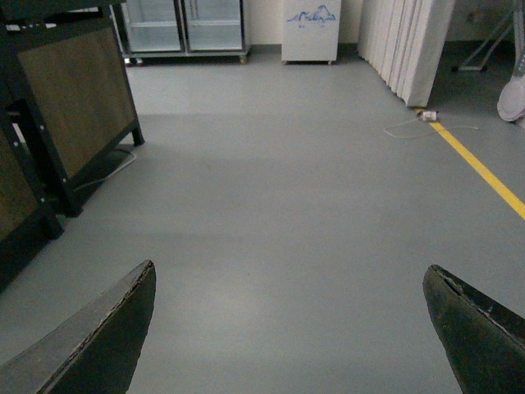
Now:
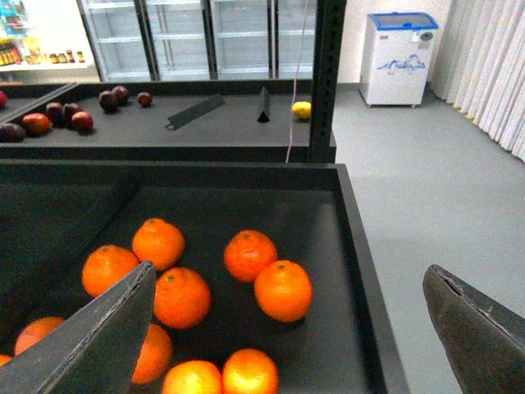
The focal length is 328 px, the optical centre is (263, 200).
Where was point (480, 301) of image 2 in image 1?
on the gripper
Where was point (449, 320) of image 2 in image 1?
on the gripper
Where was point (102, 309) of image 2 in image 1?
on the gripper
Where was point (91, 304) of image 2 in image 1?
on the gripper
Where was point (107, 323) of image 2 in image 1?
on the gripper
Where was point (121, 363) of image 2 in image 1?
on the gripper
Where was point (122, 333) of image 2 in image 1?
on the gripper
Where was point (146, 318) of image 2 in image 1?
on the gripper
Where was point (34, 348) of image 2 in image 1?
on the gripper
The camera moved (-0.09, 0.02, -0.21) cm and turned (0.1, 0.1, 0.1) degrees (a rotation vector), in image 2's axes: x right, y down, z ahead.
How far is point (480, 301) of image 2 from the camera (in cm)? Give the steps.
Match in image 1: it moves with the camera, so can't triangulate
Estimated depth ≈ 8.0 cm
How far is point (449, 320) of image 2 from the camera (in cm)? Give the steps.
Match in image 1: it moves with the camera, so can't triangulate
Estimated depth ≈ 8.7 cm
